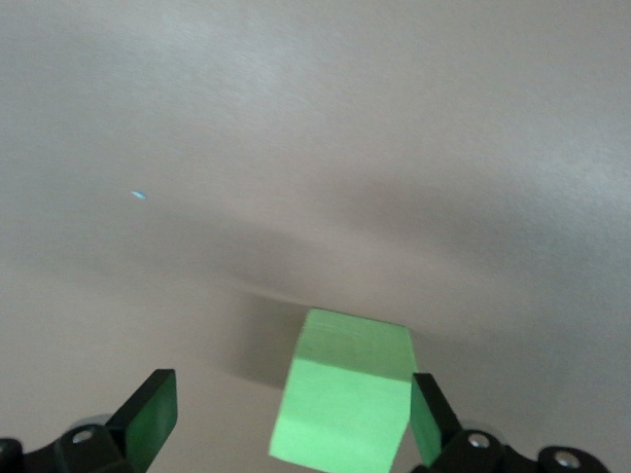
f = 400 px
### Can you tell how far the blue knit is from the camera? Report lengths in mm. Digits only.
Not in frame.

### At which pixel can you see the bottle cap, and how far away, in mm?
Not in the image.

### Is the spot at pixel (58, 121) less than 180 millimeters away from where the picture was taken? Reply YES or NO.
NO.

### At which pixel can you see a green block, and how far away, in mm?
(347, 396), 185 millimeters

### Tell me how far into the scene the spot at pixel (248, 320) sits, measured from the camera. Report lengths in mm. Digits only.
249

